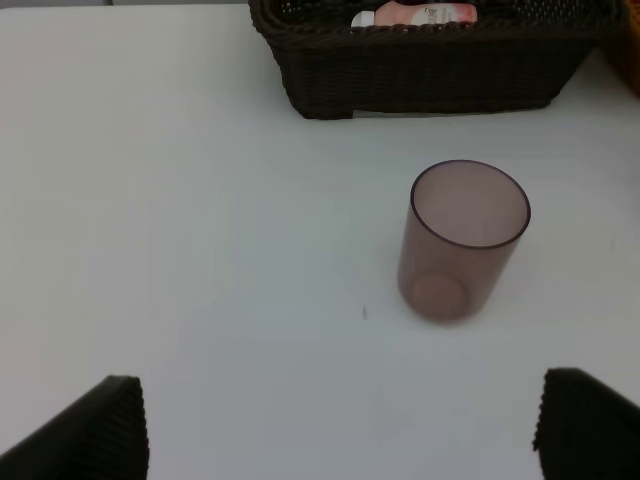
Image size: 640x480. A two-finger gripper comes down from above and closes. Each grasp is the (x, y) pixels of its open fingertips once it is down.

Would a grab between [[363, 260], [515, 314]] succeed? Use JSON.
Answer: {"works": false, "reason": "slips"}

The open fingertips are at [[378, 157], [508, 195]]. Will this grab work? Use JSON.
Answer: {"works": false, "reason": "slips"}

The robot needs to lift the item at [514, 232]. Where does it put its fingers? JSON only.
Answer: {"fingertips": [[388, 209], [533, 256]]}

